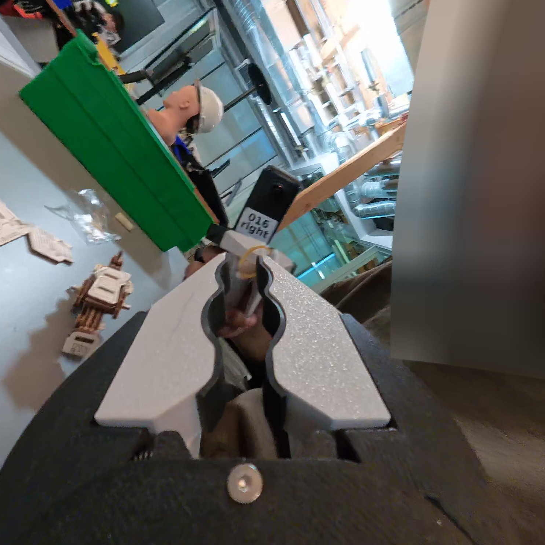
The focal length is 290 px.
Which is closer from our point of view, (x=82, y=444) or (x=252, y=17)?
(x=82, y=444)

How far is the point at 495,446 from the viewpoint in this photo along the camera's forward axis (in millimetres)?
173

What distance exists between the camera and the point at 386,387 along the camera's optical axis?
73mm

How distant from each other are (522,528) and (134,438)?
0.585 ft

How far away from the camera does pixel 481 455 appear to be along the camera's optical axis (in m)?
0.17

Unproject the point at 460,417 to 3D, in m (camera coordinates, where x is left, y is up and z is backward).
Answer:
(-0.120, -0.095, -0.199)

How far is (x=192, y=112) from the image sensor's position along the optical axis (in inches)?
61.69

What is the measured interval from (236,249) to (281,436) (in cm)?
16.7

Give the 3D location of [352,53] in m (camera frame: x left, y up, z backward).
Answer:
(-0.957, 2.724, -3.882)

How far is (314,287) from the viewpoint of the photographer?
4526mm

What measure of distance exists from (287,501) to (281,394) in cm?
2.4

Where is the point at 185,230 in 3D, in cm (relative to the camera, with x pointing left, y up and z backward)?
(14.7, 6.8, -47.7)

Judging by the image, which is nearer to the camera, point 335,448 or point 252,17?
point 335,448

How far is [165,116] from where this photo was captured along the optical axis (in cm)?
154.9

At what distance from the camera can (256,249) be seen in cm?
17.8

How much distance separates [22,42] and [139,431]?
11.386 ft

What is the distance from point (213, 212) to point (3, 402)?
1.72m

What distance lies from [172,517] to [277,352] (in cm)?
4.3

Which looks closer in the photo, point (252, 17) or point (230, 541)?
point (230, 541)

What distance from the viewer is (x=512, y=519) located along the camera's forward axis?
0.14m

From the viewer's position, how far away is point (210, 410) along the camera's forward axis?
7.2 centimetres
